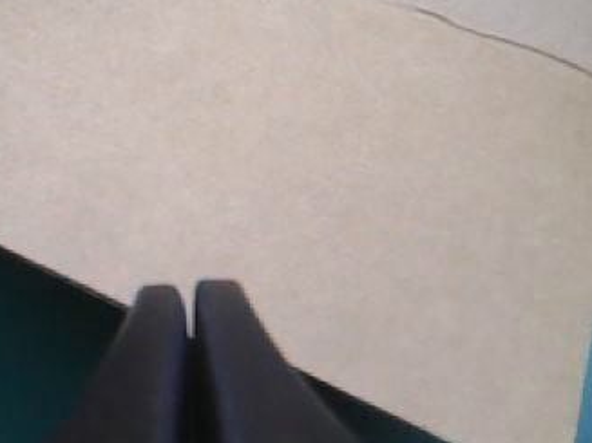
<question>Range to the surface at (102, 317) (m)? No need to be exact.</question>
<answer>approximately 0.20 m</answer>
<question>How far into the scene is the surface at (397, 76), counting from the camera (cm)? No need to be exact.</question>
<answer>approximately 20 cm</answer>
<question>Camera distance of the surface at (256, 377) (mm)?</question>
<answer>approximately 93 mm</answer>
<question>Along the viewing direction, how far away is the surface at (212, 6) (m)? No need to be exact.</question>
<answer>approximately 0.20 m</answer>
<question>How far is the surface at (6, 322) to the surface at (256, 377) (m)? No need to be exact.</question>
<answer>approximately 0.12 m</answer>
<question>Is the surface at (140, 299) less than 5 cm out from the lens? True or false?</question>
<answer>false</answer>
